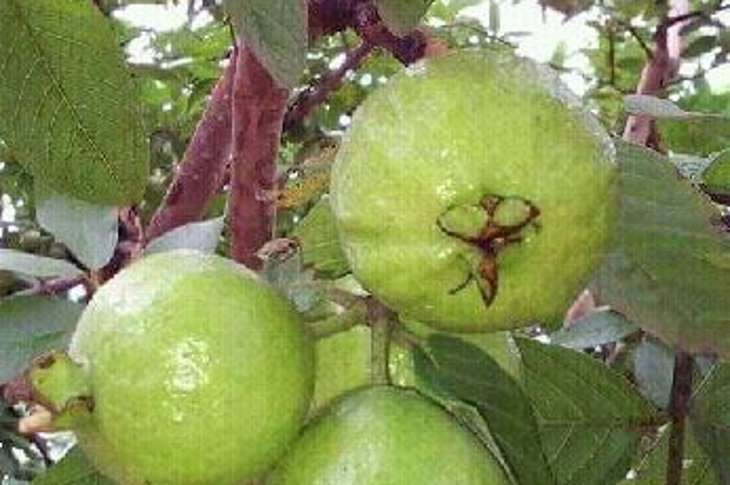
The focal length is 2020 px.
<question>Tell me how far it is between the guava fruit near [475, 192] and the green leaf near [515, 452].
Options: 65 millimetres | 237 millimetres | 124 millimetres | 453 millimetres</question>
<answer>65 millimetres</answer>
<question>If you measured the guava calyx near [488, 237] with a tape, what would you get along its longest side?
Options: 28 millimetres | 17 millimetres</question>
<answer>28 millimetres</answer>
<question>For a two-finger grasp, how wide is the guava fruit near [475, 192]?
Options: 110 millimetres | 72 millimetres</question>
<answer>72 millimetres</answer>
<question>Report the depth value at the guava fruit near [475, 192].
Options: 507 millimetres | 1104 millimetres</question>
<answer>507 millimetres</answer>
